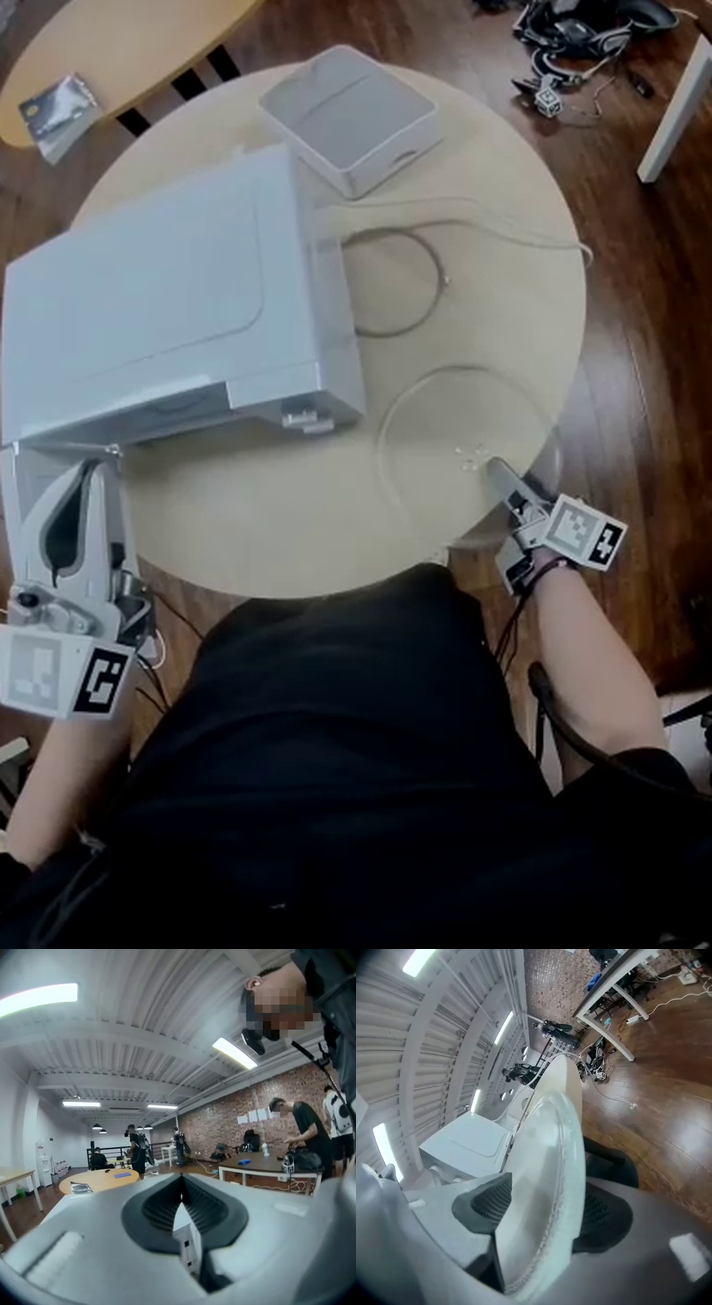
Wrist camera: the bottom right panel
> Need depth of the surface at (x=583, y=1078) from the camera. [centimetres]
148.5 cm
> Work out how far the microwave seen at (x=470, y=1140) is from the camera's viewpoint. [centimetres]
29.8 cm
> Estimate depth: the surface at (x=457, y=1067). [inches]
82.0 in
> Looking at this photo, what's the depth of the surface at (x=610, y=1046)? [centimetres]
96.9 cm
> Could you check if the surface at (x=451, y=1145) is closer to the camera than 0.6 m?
yes
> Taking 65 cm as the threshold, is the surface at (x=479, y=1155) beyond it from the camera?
no
